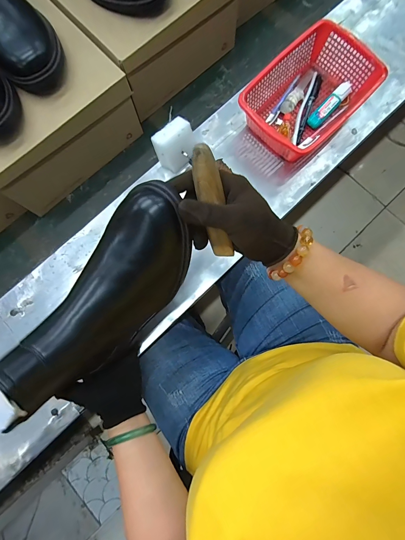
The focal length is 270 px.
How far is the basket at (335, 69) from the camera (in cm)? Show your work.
Edge pixels: (260, 141), (361, 40)
Real size across the view: about 24.7 cm
Size in pixels = sqrt((361 - 260)^2 + (141 - 40)^2) = 143 px
Depth = focal length * real size / size in pixels = 270 * 24.7 / 143 = 46.6 cm
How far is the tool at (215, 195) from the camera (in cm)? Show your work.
Edge pixels: (199, 143), (224, 257)
Real size across the view: about 11.8 cm
Size in pixels = sqrt((224 - 199)^2 + (257 - 143)^2) = 117 px
Depth = focal length * real size / size in pixels = 270 * 11.8 / 117 = 27.2 cm
